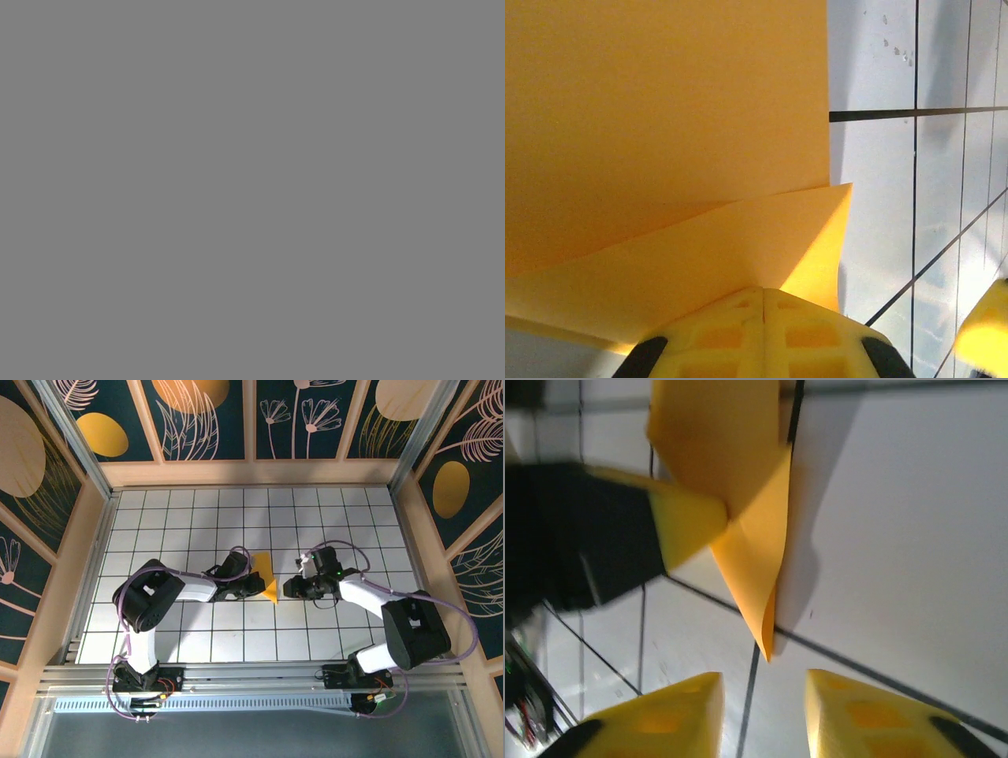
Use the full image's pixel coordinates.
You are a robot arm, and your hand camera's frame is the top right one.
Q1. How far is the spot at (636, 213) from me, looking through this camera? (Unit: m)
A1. 0.067 m.

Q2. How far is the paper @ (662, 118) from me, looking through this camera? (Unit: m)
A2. 0.069 m.

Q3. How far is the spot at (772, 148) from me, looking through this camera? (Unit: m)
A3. 0.094 m.

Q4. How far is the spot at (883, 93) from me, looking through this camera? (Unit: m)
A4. 0.143 m.

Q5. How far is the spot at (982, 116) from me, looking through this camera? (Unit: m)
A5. 0.275 m.

